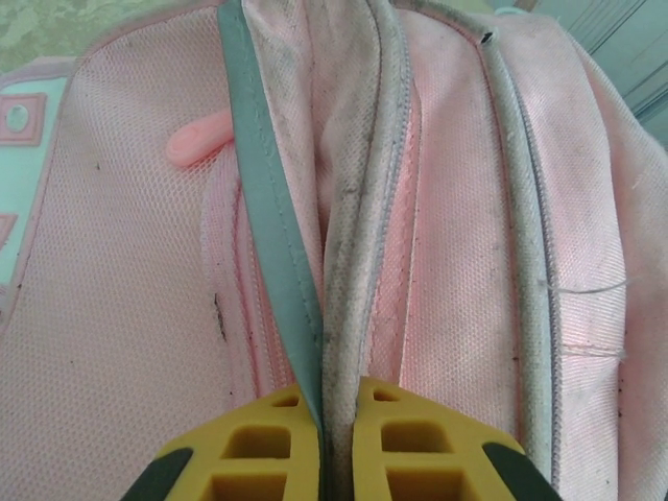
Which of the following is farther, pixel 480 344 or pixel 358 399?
pixel 480 344

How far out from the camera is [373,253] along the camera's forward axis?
0.082 meters

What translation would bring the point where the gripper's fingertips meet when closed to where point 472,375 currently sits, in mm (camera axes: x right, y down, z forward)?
(36, -1, 11)

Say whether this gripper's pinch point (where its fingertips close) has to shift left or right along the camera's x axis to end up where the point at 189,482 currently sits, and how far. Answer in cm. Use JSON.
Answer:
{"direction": "left", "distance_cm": 2.0}

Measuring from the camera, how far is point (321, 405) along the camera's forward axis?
7.4 centimetres

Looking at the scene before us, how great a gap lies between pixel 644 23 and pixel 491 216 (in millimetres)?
583

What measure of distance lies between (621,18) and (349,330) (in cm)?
65.0

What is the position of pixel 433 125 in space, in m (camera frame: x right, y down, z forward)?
(0.032, -0.038, 0.127)

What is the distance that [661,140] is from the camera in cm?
55.0

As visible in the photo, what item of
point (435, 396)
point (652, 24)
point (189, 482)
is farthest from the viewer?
point (652, 24)

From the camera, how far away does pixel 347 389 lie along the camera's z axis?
0.241 feet

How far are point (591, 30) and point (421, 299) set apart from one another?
62.4 centimetres

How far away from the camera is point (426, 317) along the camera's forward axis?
10.9 cm

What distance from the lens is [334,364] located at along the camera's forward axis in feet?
0.247

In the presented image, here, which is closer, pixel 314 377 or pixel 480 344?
pixel 314 377

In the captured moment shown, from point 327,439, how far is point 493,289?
2.56 inches

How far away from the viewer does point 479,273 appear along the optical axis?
11.2cm

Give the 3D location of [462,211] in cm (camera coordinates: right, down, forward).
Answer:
(3.9, -1.1, 11.8)

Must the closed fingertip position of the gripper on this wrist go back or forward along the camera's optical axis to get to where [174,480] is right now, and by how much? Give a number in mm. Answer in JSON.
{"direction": "back", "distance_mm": 39}

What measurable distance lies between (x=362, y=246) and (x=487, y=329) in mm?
49

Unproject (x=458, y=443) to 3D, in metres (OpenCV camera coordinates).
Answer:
(0.020, 0.030, 0.062)

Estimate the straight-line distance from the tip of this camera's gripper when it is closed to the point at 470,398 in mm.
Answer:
37

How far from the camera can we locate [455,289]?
0.363 feet

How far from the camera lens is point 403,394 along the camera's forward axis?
0.081m

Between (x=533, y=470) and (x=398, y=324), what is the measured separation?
2.14 inches

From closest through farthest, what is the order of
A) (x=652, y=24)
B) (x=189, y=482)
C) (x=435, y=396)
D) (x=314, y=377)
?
1. (x=189, y=482)
2. (x=314, y=377)
3. (x=435, y=396)
4. (x=652, y=24)

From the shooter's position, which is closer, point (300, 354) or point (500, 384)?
point (300, 354)
